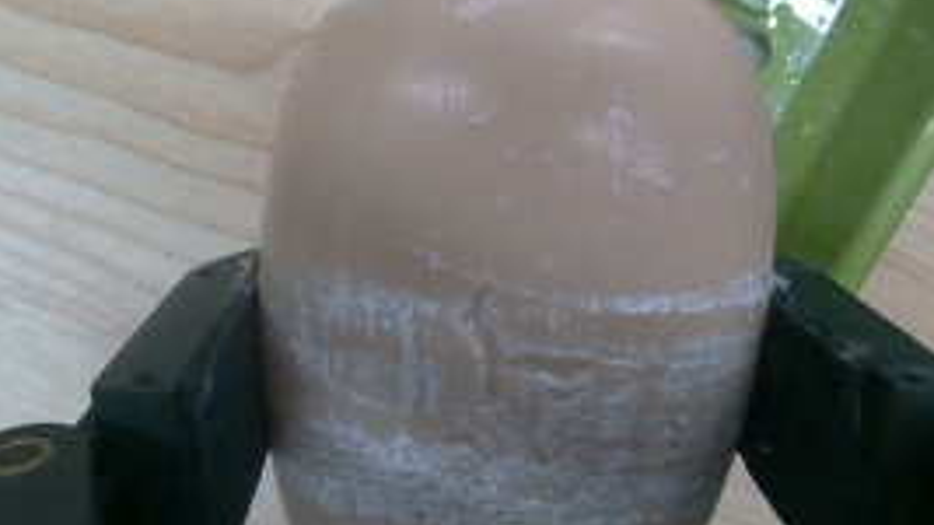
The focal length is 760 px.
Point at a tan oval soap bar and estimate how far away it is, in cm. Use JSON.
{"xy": [519, 215], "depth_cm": 6.6}
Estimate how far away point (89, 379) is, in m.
0.177
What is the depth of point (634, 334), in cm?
7.1
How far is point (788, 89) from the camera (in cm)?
14.4
